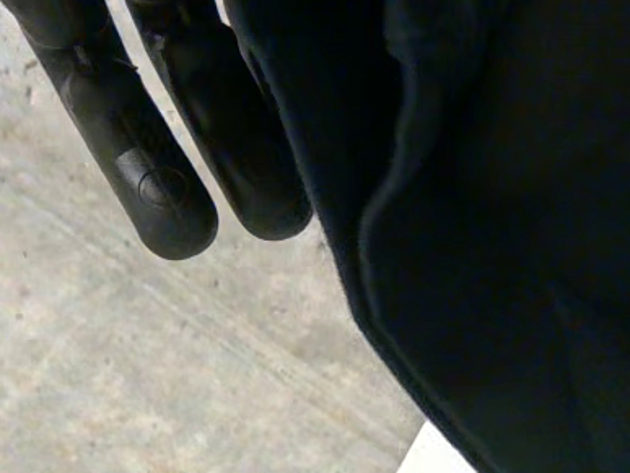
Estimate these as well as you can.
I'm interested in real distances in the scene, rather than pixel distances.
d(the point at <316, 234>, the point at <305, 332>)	0.084 m.
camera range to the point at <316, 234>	0.543 m.
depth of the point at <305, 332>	0.516 m.
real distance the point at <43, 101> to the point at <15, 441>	0.258 m.
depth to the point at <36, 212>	0.492 m.
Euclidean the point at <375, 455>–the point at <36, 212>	0.321 m.
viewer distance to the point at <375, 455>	0.501 m.
